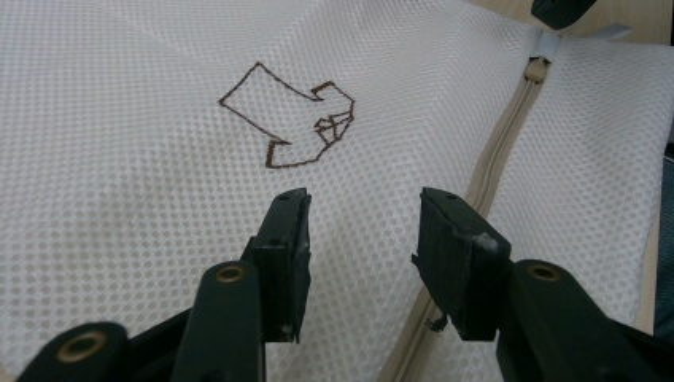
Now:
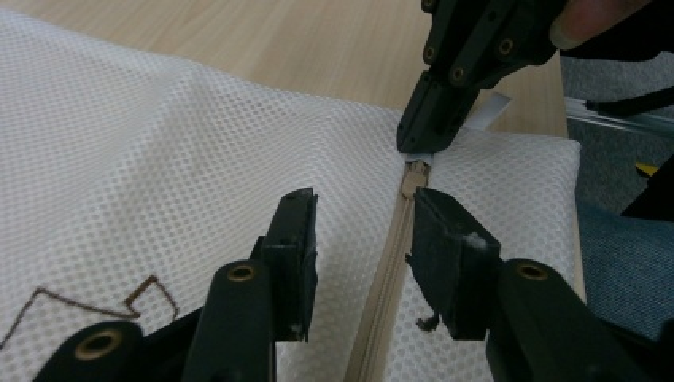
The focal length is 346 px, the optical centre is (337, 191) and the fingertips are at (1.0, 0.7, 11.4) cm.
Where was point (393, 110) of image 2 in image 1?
[520, 23]
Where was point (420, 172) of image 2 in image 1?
[541, 65]
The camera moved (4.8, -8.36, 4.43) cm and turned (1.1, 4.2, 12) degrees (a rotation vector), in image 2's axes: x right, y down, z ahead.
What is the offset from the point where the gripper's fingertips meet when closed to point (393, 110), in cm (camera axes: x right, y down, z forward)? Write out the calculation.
Same point in image 1: (520, 23)
Lens distortion: small
Without the rotation = (520, 23) rotated by (-1.1, -4.2, -12) degrees = (451, 6)
Disparity in y = 6 - 110 = -104 px
Pixels from centre = 6 - 191 = -185 px
Depth = (focal length * move down - pixels from centre * move ahead) / disparity = (346 * (-8.36) - (-185) * 4.43) / (-104) = (-2892.56 - (-819.55)) / (-104) = -2073.01 / (-104) = 19.9 cm
Right of the camera = (x - centre x) * depth / focal length = (393 - 337) * 19.9 / 346 = 3.2 cm
Down from the camera = (y - centre y) * depth / focal length = (110 - 191) * 19.9 / 346 = -4.7 cm
From the fingertips = (right, down, depth) - fingertips = (3.2, -4.7, 19.9) - (1.0, 0.7, 11.4) = (2.2, -5.4, 8.5) cm
Between the fingers? no
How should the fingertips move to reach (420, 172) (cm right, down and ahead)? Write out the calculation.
Same point in image 1: (541, 65)
Lens distortion: small
Without the rotation = (541, 65) rotated by (-1.1, -4.2, -12) degrees = (479, 42)
Disparity in y = 42 - 172 = -130 px
Pixels from centre = 42 - 191 = -149 px
Depth = (focal length * move down - pixels from centre * move ahead) / disparity = (346 * (-8.36) - (-149) * 4.43) / (-130) = (-2892.56 - (-660.07)) / (-130) = -2232.49 / (-130) = 17.2 cm
Right of the camera = (x - centre x) * depth / focal length = (420 - 337) * 17.2 / 346 = 4.1 cm
Down from the camera = (y - centre y) * depth / focal length = (172 - 191) * 17.2 / 346 = -0.9 cm
From the fingertips = (right, down, depth) - fingertips = (4.1, -0.9, 17.2) - (1.0, 0.7, 11.4) = (3.1, -1.6, 5.8) cm
Between the fingers? no
